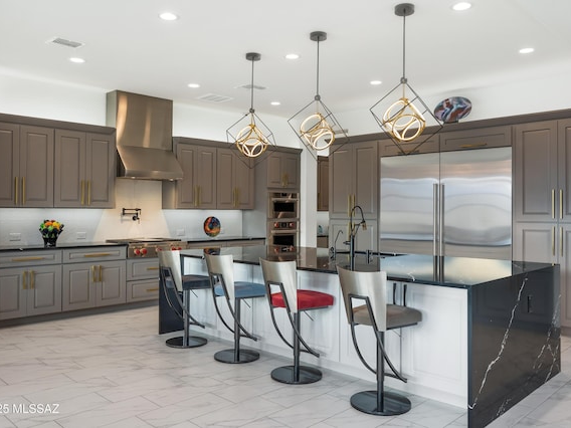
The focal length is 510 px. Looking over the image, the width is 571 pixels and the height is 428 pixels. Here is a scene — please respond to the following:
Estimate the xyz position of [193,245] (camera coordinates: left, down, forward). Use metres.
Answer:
(1.27, 0.44, 7.13)

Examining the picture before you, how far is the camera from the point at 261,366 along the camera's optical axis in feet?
13.7

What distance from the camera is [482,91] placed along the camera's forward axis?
6139 millimetres

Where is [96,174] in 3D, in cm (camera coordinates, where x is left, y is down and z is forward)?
(235, -49, 641)

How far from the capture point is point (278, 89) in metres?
6.49

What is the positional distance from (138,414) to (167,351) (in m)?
1.47

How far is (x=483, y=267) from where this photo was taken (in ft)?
12.0

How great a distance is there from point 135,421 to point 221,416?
1.67 feet

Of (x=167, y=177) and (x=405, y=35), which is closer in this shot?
(x=405, y=35)

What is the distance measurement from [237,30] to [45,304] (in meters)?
3.73

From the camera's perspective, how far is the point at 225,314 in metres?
4.93

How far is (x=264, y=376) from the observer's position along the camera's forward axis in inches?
154

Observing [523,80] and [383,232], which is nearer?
[523,80]

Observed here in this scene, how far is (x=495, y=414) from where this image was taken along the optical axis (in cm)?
308

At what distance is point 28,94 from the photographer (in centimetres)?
613

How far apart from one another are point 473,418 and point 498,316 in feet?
2.06

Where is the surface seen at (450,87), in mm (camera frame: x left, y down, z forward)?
(-2034, -1552, 6281)

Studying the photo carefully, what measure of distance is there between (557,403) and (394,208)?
12.1ft

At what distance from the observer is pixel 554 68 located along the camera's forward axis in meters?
5.33

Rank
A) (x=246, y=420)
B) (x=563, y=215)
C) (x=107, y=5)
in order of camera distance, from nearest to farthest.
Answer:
(x=246, y=420), (x=107, y=5), (x=563, y=215)

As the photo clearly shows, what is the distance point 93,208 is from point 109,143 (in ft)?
2.79

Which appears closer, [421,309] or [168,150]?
[421,309]

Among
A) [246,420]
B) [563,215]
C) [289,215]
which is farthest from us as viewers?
[289,215]
